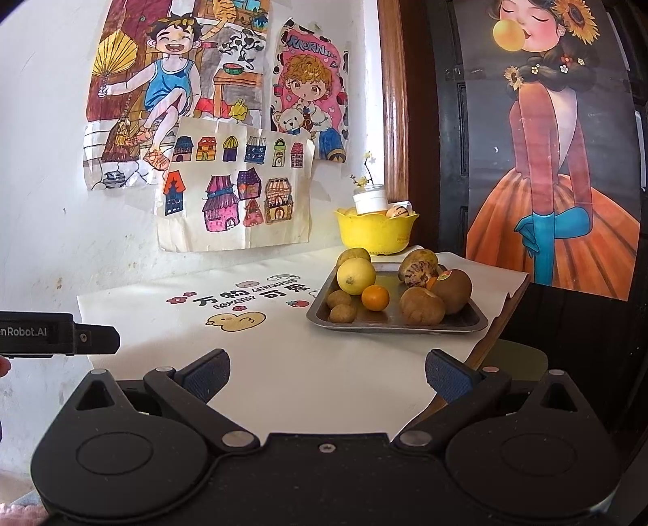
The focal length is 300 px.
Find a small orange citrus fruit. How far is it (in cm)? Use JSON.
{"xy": [376, 297], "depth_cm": 37.5}
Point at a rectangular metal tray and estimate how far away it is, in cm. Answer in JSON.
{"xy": [401, 327], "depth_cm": 30.3}
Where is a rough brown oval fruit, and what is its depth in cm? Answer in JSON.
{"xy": [421, 307], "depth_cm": 30.9}
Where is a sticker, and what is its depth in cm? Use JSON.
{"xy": [444, 275], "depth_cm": 35.4}
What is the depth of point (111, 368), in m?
0.220
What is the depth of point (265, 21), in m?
0.513
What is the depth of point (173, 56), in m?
0.405
